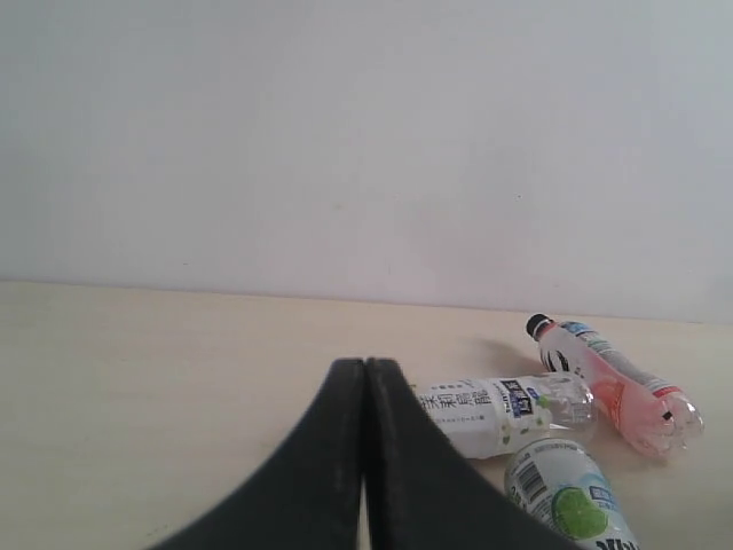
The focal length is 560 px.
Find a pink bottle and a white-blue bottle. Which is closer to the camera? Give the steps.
Pink bottle: at (613, 384), depth ≈ 52.2 cm
White-blue bottle: at (503, 414), depth ≈ 45.5 cm
Comparison: 45.5 < 52.2
Answer: white-blue bottle
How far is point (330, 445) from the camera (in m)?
0.082
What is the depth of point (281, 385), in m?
0.530
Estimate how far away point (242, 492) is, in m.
0.070
